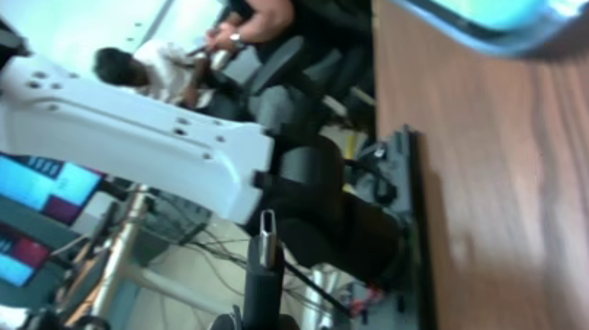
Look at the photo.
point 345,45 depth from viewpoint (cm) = 151.2
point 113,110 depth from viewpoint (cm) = 31.2
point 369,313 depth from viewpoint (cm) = 38.9
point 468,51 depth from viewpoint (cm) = 50.4
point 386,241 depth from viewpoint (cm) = 39.1
